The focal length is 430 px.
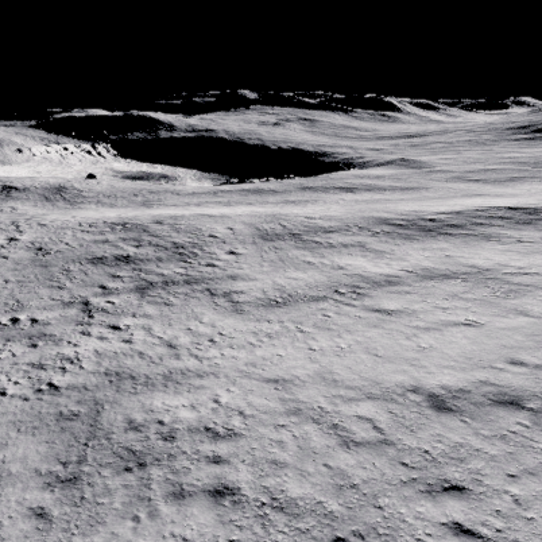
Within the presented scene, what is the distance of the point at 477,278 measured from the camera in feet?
79.1

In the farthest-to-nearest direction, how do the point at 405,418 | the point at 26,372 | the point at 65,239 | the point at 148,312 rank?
the point at 65,239 > the point at 148,312 > the point at 26,372 > the point at 405,418

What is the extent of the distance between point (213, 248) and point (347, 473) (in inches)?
1030

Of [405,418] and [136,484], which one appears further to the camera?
[405,418]

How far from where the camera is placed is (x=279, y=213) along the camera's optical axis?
1930 inches

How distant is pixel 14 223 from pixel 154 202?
93.6 ft

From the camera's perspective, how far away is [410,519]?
28.1 ft

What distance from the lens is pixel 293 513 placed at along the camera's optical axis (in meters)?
9.21

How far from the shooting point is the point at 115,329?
2143 centimetres

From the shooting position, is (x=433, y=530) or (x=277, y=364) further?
(x=277, y=364)

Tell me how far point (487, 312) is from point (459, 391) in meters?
7.44

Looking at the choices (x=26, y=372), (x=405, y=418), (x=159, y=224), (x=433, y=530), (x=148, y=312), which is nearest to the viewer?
(x=433, y=530)

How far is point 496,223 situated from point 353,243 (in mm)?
14346

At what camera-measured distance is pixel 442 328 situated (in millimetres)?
17551

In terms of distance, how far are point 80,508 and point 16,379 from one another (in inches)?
358

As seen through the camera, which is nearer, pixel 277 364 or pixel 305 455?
pixel 305 455

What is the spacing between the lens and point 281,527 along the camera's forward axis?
8899mm

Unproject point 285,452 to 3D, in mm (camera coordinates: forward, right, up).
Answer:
(11184, 397, -4643)

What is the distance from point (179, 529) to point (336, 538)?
3275mm

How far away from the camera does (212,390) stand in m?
14.9

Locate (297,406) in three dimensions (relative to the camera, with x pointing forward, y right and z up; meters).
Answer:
(13.22, 0.84, -4.12)

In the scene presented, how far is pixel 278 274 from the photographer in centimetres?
2803

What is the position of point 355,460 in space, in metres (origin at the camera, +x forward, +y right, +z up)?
(10.49, 2.08, -4.60)
